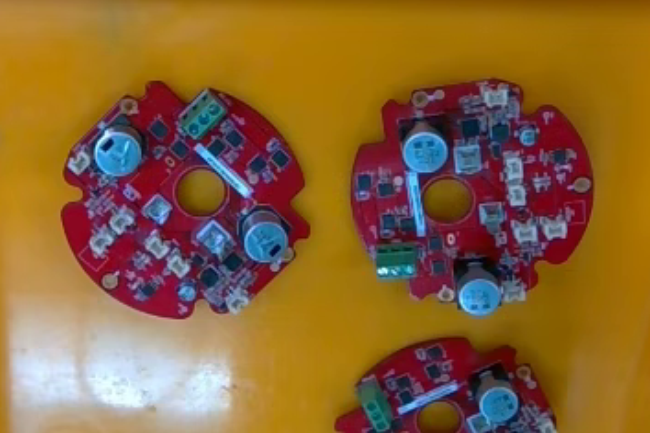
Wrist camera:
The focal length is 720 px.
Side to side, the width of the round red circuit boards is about 0.092 meters.
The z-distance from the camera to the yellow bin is 0.320 meters.
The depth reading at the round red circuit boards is 0.281 meters.
